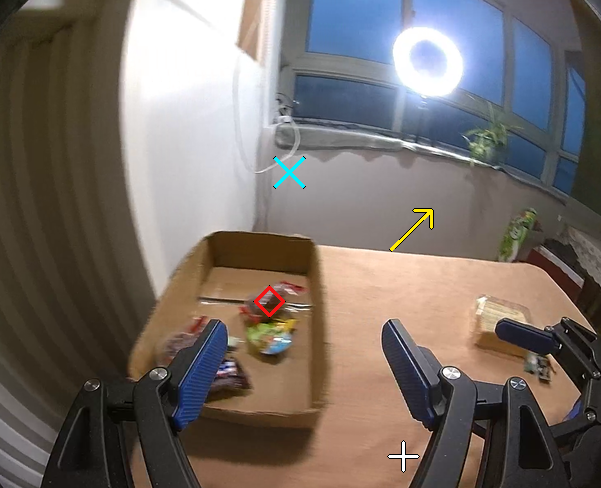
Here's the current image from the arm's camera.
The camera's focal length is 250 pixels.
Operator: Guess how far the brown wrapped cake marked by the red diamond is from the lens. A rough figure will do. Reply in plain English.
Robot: Close to 0.28 m.
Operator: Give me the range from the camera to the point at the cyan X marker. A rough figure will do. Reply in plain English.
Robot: 0.82 m or so.
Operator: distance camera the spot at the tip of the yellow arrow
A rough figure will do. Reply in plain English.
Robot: Close to 0.86 m.
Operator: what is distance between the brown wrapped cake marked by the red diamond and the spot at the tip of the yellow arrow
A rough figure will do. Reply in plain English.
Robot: Around 0.81 m.
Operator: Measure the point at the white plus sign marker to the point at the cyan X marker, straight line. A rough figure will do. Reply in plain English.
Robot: About 0.80 m, straight-line.
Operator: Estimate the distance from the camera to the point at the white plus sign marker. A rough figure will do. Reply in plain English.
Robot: It's about 0.15 m away.
